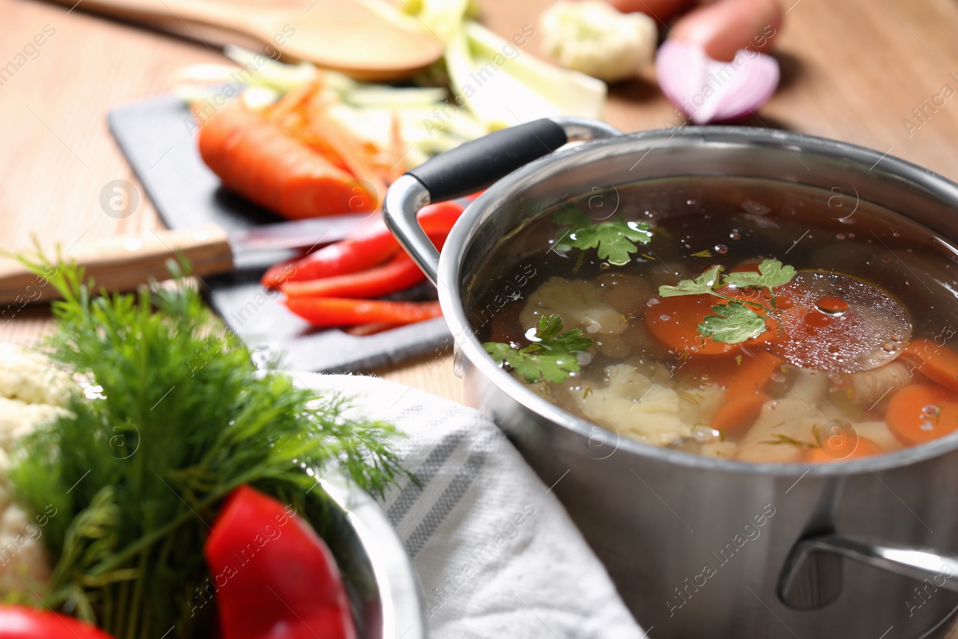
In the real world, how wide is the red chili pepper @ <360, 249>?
About 15 millimetres.

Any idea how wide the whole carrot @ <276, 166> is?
About 36 millimetres.

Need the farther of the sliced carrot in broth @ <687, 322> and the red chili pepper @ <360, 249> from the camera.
The red chili pepper.

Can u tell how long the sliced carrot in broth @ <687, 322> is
About 44 millimetres.

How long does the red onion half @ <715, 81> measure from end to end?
About 59 millimetres.

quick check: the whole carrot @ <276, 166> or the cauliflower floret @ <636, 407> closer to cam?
The cauliflower floret.

